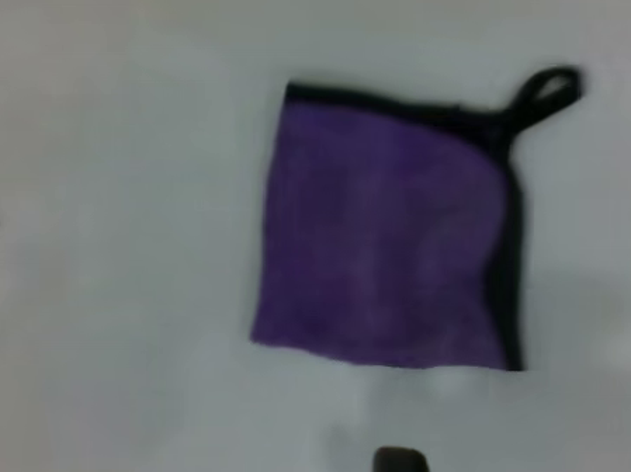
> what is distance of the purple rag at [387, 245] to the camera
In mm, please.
377 millimeters or so.
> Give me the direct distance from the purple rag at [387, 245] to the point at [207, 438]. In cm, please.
My estimate is 11.7 centimeters.
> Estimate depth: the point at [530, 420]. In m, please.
That's 0.366 meters.
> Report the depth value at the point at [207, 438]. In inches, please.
It's about 14.7 inches away.
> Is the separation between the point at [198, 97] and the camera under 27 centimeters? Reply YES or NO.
NO
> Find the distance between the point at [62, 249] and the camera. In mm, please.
Roughly 388 millimeters from the viewpoint.
